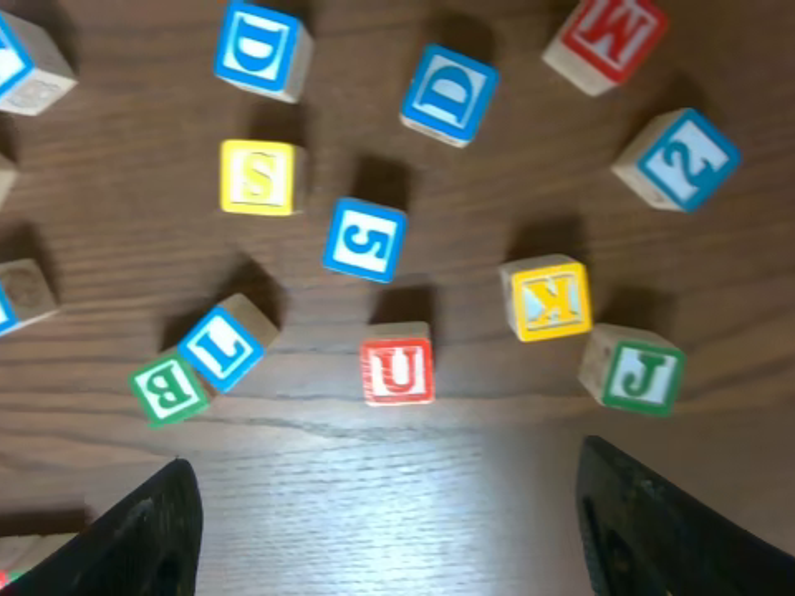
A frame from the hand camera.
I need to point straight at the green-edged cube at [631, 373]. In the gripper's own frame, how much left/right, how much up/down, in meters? right: 0.110; down: 0.054
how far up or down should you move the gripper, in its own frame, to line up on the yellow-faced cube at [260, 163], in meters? up: 0.028
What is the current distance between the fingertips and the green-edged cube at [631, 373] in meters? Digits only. 0.174
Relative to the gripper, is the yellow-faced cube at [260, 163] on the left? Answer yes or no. Yes
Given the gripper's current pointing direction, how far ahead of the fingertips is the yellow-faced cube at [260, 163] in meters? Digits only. 0.155
